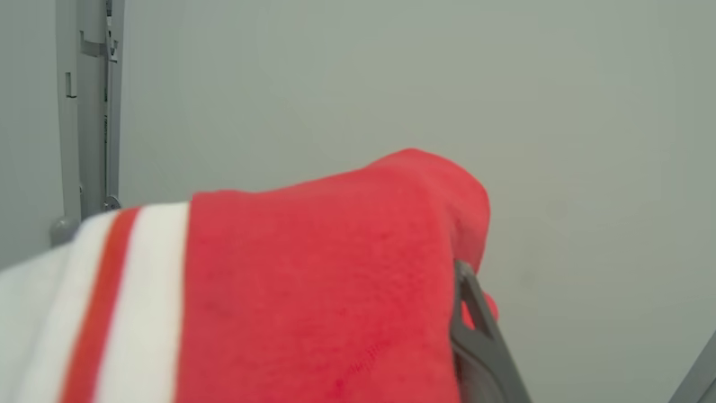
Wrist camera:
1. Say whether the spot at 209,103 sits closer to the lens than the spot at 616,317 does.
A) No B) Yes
A
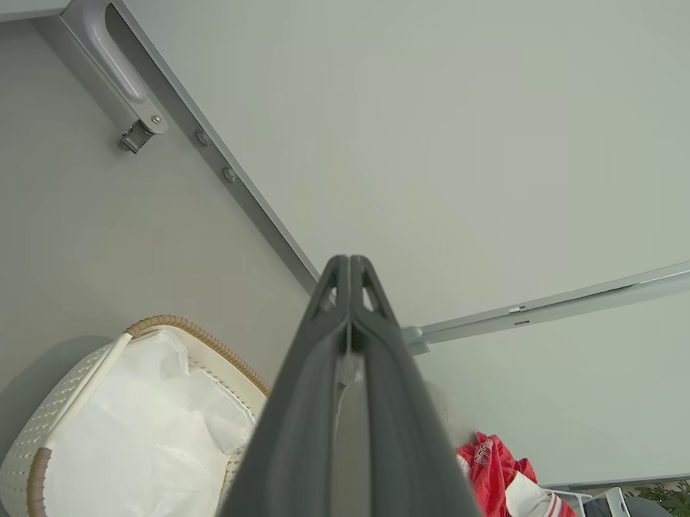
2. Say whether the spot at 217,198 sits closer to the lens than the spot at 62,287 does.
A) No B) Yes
A
